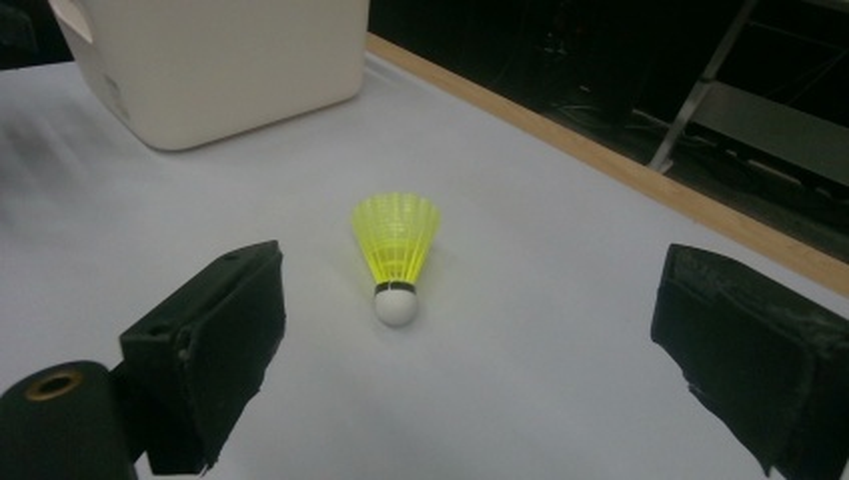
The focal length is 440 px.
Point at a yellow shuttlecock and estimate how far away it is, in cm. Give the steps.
Location: (397, 217)
Edges: (374, 299), (402, 195)
Size in pixels = √((402 - 374)² + (299 - 195)²) = 108 px
Physical size ≈ 7.1 cm
Distance = focal length × physical size / size in pixels = 440 × 7.1 / 108 = 28.9 cm
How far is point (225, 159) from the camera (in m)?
0.39
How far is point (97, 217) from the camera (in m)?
0.32
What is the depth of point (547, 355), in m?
0.29
